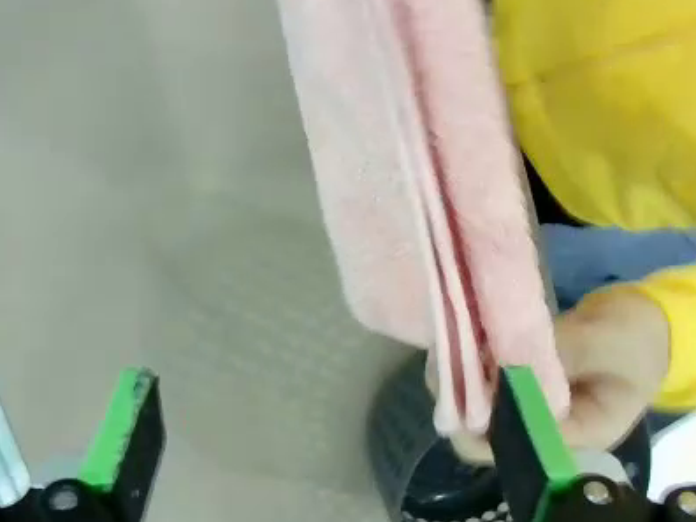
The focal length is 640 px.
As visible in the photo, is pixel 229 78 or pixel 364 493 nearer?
pixel 229 78

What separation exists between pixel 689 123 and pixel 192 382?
0.512 m

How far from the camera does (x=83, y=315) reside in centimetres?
57.9

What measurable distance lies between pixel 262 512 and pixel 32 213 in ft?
1.266

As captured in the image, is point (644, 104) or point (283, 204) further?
point (283, 204)

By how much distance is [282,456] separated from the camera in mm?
636

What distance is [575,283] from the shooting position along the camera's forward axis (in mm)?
1723

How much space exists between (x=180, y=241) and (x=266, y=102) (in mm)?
158

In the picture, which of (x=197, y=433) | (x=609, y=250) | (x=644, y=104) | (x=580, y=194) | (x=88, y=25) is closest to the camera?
(x=644, y=104)

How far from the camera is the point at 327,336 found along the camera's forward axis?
635 mm

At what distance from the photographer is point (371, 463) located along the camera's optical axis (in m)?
0.610

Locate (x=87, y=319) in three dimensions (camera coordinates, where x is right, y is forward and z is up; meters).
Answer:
(-0.252, 0.580, -0.059)

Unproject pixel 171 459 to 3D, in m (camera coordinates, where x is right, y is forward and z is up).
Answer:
(-0.177, 0.610, -0.204)

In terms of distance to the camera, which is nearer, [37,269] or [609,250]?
[37,269]

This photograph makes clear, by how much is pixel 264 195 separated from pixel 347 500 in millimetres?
334

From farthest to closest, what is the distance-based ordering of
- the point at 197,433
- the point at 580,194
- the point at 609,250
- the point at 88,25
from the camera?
the point at 609,250, the point at 580,194, the point at 197,433, the point at 88,25

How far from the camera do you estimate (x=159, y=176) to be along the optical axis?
584 millimetres

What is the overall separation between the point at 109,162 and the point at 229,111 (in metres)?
0.126

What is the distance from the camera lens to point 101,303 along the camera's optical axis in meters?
0.582

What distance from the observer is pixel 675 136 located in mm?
483

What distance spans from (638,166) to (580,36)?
134 mm

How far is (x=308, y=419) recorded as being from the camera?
63.8 centimetres

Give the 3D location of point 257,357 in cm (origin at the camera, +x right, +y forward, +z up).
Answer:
(-8.9, 62.1, -9.6)
